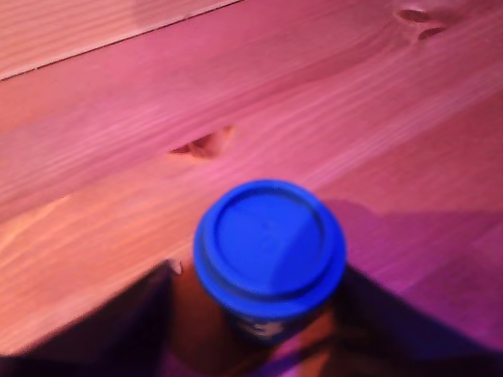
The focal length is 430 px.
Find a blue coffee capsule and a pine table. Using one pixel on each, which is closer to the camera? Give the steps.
Blue coffee capsule: at (267, 252), depth ≈ 9.6 cm
Pine table: at (420, 104), depth ≈ 18.4 cm
Comparison: 9.6 < 18.4
Answer: blue coffee capsule
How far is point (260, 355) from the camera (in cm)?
12.0
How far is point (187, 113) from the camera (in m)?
0.18
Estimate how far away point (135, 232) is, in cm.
14.6
